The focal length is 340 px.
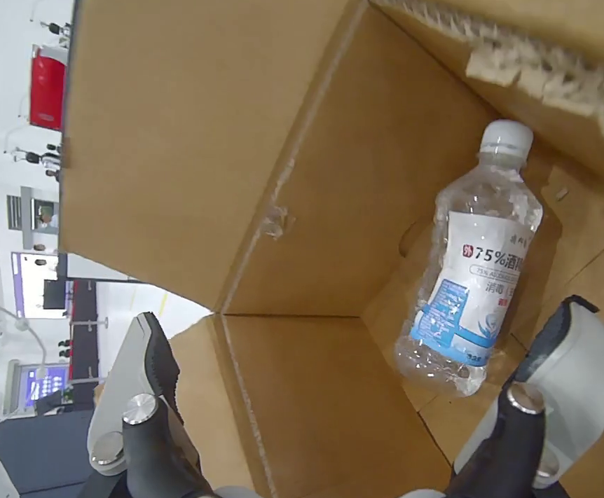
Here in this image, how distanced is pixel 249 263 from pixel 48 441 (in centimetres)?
324.0

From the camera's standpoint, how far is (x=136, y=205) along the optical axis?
225 millimetres

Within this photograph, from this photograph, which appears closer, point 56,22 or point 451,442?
point 451,442

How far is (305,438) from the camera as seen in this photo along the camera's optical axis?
0.702ft

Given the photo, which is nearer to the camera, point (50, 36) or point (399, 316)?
point (399, 316)

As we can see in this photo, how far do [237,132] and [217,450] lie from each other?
0.190 meters

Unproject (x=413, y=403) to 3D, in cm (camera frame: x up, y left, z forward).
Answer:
(-14.0, -9.6, 28.0)

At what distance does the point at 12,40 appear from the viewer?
4.399m

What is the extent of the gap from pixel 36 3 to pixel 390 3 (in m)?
6.083

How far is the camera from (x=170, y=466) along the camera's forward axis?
0.067 meters

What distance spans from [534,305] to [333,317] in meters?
0.175

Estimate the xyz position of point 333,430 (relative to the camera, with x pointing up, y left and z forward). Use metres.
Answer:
(-0.131, -0.021, 0.228)

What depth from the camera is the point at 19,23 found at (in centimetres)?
435.6

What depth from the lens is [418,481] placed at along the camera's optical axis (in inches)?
8.77

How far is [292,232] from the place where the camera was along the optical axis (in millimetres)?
244

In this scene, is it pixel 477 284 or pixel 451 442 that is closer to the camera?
pixel 477 284

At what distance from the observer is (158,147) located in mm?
204

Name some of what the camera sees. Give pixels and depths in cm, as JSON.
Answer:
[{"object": "bottle", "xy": [480, 265], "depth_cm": 18.4}, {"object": "cardboard box", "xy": [312, 183], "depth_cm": 22.3}]
